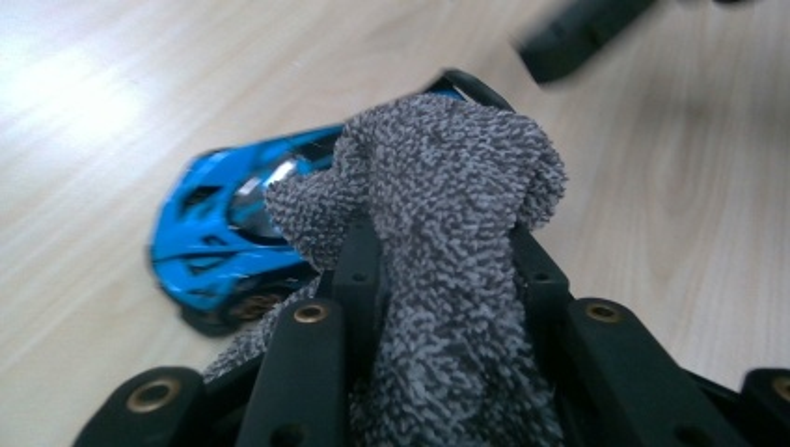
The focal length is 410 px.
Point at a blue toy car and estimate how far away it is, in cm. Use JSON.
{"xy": [228, 267], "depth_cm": 14.0}
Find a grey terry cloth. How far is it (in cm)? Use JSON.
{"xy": [448, 164], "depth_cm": 8.0}
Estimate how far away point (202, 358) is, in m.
0.14
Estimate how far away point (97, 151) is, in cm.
19.3
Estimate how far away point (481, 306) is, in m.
0.06
